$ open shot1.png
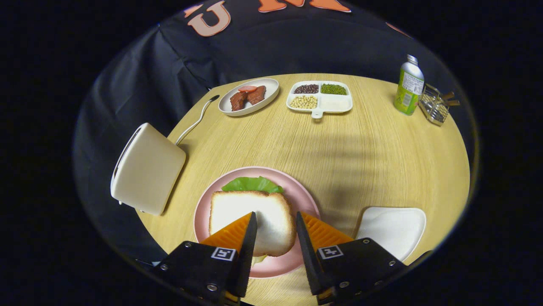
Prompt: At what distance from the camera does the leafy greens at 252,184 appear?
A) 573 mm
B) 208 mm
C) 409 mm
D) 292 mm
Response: B

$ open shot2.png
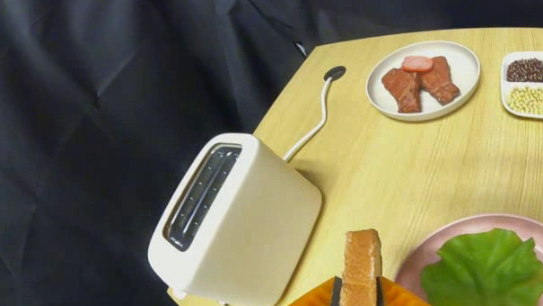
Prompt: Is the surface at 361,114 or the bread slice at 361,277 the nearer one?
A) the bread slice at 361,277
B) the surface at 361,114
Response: A

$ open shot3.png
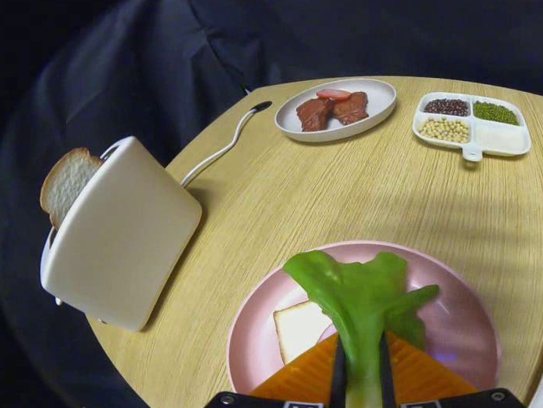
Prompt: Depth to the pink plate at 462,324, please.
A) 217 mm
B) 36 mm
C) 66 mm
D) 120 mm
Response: D

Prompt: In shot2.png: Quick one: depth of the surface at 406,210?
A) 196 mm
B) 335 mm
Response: B

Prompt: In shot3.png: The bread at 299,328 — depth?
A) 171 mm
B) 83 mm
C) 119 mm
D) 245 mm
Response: A

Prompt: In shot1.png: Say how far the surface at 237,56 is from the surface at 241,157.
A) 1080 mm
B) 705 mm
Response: B

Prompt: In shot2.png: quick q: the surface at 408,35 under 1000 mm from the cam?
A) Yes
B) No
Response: A

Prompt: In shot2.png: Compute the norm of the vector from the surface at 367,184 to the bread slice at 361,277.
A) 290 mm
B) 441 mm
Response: A

